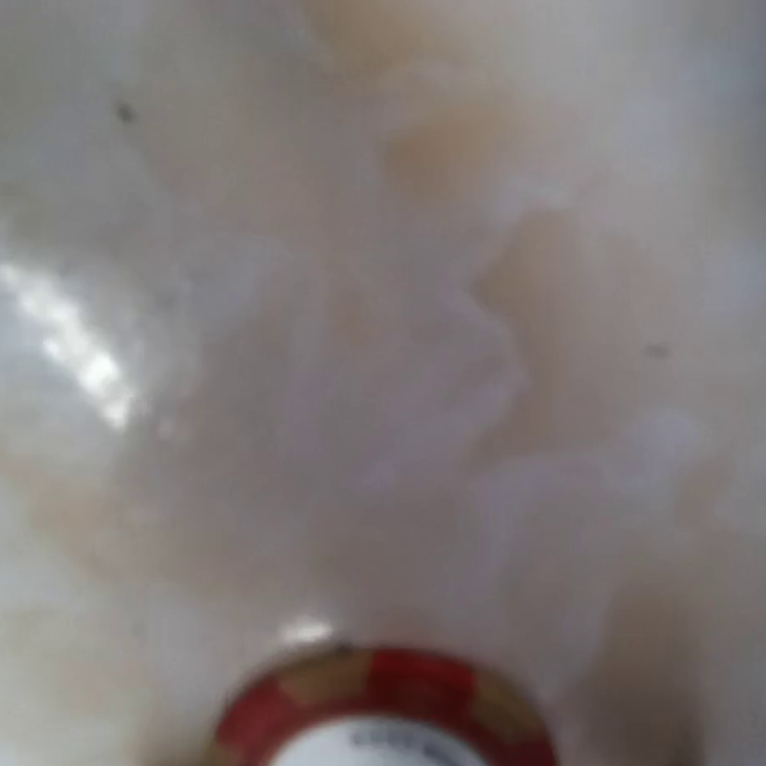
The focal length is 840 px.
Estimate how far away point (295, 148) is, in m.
0.07
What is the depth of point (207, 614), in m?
0.08
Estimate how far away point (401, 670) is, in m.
0.09
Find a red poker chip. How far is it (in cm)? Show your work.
Position in the image: (349, 720)
Opposite edges: (220, 721), (543, 721)
Size in pixels = 543 - 220 = 323 px
Real size ~ 3.5 cm
Distance from the camera = focal length * real size / size in pixels = 840 * 3.5 / 323 = 9.1 cm
